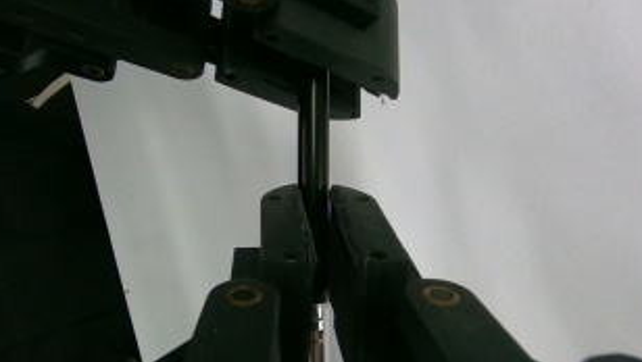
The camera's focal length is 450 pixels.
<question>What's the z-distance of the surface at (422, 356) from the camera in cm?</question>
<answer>About 6 centimeters.</answer>
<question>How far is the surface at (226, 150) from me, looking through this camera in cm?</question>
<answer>About 19 centimeters.</answer>
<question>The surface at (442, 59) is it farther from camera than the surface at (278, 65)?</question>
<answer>Yes.</answer>
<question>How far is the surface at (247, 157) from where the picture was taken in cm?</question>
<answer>About 19 centimeters.</answer>
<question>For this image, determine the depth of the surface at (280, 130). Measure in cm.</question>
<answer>About 19 centimeters.</answer>
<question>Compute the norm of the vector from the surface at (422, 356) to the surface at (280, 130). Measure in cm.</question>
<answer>About 14 centimeters.</answer>
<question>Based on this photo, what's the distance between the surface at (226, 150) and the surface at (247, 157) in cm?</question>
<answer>About 1 centimeter.</answer>
